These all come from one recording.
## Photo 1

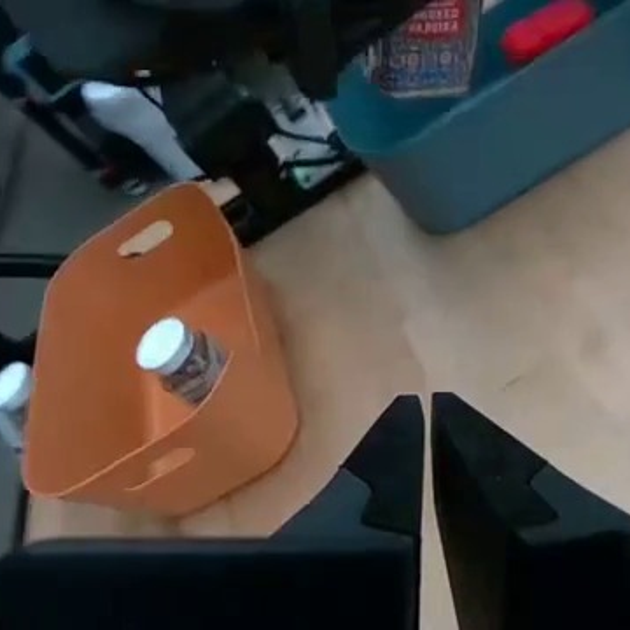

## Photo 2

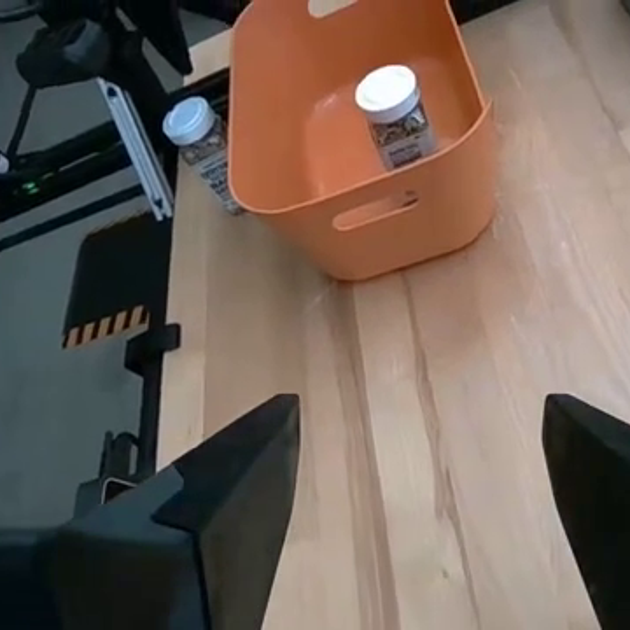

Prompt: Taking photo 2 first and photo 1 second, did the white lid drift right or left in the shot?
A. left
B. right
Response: A

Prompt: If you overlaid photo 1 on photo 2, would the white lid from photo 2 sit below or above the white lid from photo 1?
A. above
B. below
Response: A

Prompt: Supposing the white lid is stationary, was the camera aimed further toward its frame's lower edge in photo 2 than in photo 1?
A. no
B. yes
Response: B

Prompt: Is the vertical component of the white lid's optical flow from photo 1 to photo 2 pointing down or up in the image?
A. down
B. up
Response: B

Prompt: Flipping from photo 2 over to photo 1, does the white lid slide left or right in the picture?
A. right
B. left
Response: B

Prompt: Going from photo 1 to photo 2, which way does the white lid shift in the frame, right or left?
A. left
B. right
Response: B

